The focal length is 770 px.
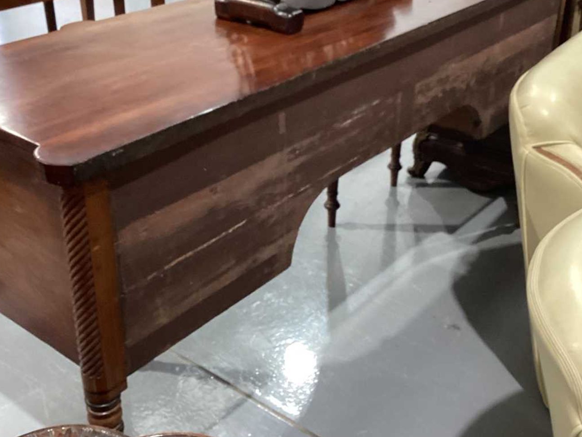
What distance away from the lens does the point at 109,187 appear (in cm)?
106

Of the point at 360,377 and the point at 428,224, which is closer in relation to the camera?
the point at 360,377

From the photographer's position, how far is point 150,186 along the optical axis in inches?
44.1

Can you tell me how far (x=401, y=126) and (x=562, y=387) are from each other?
36.2 inches

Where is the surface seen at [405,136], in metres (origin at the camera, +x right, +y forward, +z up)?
(0.25, 1.68, 0.18)

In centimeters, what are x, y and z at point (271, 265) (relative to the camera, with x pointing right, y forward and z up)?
(-4, 142, -9)

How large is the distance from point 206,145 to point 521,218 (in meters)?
0.69

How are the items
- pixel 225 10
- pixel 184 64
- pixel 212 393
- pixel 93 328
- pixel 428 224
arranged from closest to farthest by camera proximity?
1. pixel 93 328
2. pixel 184 64
3. pixel 225 10
4. pixel 212 393
5. pixel 428 224

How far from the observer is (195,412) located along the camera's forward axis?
1.87m

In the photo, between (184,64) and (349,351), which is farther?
(349,351)

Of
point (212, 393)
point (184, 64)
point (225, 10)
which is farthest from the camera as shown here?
point (212, 393)

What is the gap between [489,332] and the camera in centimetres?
215

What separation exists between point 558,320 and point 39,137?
0.71 meters

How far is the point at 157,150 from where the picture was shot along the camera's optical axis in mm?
1095

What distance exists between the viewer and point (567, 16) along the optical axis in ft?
7.64

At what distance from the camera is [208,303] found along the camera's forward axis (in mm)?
1317

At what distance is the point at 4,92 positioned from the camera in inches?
48.1

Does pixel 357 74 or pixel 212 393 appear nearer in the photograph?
pixel 357 74

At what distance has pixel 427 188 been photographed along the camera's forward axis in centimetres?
290

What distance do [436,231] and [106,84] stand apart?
1.61m

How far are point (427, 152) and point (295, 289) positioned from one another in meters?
0.89

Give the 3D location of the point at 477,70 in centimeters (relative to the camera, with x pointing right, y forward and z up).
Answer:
(45, 187, 36)

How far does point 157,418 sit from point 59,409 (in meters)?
0.24
